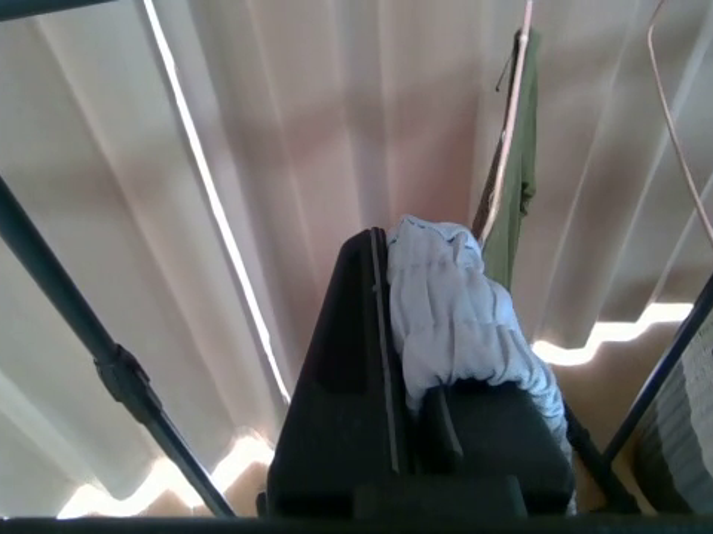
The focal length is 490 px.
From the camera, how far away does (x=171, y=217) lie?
2.149ft

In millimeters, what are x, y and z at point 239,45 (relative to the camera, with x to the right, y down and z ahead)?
(-132, -251, 540)

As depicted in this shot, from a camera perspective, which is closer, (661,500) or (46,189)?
(46,189)

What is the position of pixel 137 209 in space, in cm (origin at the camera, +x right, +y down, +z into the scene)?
(-29.9, -7.8, 65.1)

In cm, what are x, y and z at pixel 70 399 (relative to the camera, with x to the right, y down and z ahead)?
(-51.4, 23.9, 85.2)

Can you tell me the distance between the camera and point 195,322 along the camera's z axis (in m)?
0.81

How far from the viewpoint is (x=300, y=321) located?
2.814ft

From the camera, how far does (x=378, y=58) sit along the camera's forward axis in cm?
59.8

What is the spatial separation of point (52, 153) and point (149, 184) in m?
0.11

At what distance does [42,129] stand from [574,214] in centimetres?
83.2

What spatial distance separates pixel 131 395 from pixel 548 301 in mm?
898

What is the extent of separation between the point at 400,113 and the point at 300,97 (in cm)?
14.0

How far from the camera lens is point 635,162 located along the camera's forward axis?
0.82 meters

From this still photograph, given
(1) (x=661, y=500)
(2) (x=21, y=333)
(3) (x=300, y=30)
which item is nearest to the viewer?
(3) (x=300, y=30)

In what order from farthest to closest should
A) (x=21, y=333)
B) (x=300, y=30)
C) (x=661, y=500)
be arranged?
(x=661, y=500) → (x=21, y=333) → (x=300, y=30)

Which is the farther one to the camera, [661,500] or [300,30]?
[661,500]

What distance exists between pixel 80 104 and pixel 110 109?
31 millimetres

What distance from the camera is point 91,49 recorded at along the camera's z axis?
1.640ft

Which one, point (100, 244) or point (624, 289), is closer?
point (100, 244)

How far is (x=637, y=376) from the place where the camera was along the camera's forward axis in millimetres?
1207

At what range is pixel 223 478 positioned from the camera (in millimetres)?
1092

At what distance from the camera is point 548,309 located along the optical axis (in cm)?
107.7

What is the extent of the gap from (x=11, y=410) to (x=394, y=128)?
806 mm
